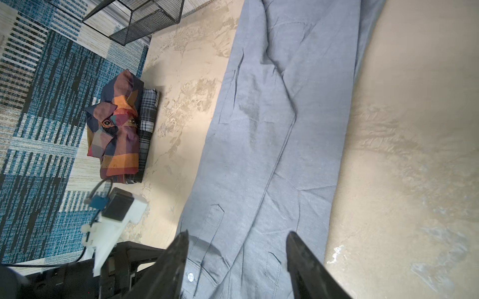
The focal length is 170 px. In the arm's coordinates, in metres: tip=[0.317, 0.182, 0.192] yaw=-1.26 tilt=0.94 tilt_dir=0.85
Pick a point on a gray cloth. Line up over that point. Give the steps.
Gray cloth: at (267, 181)
Spot straight below the gripper: (307, 219)
Offset right in the image ~ -0.057 m
Offset up in the image ~ 0.053 m
Image right, in the arm's axes = (cos(yaw), sin(yaw)) = (cos(-1.26), sin(-1.26)) = (0.306, -0.952)
Image up, in the arm's axes = (-sin(yaw), cos(yaw)) = (0.952, 0.306)
Move = offset right * image right + offset up * image up = -0.057 * (0.306, -0.952) + 0.053 * (0.952, 0.306) = (0.033, 0.070) m
Target = tip + move = (0.317, 0.182) + (0.033, 0.070) = (0.350, 0.252) m
Length of the move = sqrt(0.033**2 + 0.070**2) = 0.077 m
Lined up to begin with (within 0.02 m)? 0.077 >= 0.02, so no
